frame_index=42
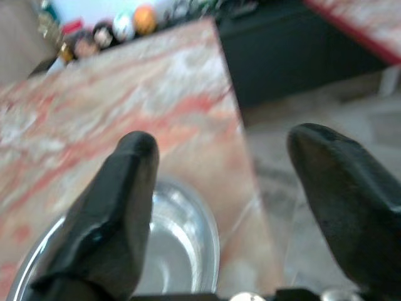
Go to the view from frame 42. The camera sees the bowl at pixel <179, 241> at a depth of twenty-one centimetres.
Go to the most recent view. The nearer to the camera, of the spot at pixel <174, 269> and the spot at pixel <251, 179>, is the spot at pixel <174, 269>.
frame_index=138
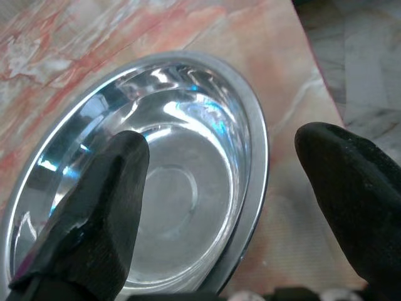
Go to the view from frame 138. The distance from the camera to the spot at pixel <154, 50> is twenty-six centimetres.
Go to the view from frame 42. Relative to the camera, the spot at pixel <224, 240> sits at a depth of twenty centimetres.
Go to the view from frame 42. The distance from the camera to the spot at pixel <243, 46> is eighty-seven centimetres.
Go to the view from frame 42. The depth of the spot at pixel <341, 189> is seven centimetres.
